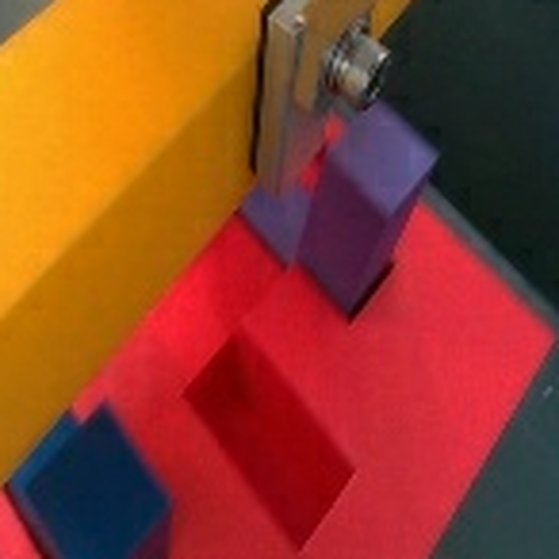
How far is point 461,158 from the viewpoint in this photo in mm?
347

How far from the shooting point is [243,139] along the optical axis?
12.3 centimetres

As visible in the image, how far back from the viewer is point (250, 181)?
0.136 metres

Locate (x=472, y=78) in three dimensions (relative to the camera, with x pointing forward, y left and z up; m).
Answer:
(0.321, -0.098, 0.078)

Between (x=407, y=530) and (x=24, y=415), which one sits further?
(x=407, y=530)

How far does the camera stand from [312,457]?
26.0cm

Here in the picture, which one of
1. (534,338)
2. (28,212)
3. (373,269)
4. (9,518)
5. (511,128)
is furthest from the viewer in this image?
(511,128)

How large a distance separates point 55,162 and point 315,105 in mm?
51

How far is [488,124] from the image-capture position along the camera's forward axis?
327 millimetres

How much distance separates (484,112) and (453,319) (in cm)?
10.0

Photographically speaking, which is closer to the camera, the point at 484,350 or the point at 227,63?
the point at 227,63

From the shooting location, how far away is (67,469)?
163 mm

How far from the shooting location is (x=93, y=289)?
10.0 cm

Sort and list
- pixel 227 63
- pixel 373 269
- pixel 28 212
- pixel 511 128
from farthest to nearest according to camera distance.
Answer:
pixel 511 128, pixel 373 269, pixel 227 63, pixel 28 212

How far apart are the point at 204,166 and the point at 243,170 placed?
17 millimetres

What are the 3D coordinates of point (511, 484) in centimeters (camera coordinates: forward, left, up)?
(30.8, -10.7, -7.2)

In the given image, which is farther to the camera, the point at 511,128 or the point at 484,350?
the point at 511,128

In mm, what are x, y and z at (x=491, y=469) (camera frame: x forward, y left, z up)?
(309, -99, -67)

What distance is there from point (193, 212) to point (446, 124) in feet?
0.839

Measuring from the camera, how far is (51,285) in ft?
0.294

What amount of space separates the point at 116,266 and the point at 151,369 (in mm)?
148

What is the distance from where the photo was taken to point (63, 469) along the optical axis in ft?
0.533

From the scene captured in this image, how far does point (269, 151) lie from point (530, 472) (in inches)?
9.47
